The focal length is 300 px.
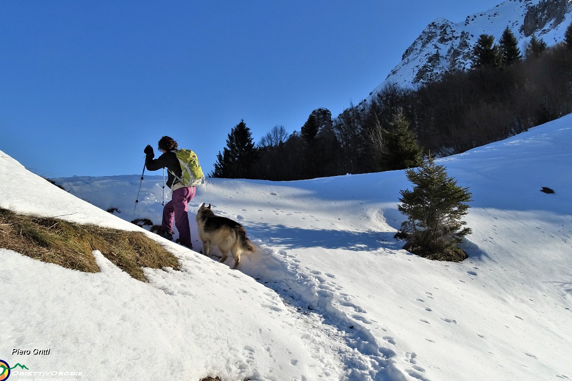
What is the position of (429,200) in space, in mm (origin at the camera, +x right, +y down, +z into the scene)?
(3592, 259, 7507)

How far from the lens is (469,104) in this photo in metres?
35.5

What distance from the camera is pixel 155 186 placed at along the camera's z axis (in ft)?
25.6

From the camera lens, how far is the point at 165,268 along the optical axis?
3.52m

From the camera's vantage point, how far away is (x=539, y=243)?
8532mm

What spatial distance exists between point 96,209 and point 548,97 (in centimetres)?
4122

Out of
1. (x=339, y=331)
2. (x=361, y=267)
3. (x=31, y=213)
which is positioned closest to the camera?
(x=31, y=213)

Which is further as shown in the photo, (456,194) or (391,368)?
(456,194)

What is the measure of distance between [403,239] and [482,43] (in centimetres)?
4535

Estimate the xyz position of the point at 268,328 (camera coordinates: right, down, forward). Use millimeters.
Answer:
(-192, 1450, 3118)

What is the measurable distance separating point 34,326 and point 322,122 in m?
52.5

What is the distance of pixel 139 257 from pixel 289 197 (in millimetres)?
6366

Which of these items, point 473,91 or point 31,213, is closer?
point 31,213

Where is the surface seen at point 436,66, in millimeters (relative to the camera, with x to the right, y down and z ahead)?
(40220, -33183, 80296)

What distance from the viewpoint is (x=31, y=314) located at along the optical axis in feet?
6.05

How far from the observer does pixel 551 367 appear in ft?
13.2

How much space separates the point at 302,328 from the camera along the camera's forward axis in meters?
3.53

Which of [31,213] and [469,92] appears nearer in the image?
[31,213]

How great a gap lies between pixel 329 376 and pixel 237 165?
3421 cm

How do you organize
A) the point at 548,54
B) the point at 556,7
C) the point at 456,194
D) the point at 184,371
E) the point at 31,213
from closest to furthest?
the point at 184,371, the point at 31,213, the point at 456,194, the point at 548,54, the point at 556,7

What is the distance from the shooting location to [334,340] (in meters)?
3.43

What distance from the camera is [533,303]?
19.9 ft

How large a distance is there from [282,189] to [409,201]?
4136 millimetres
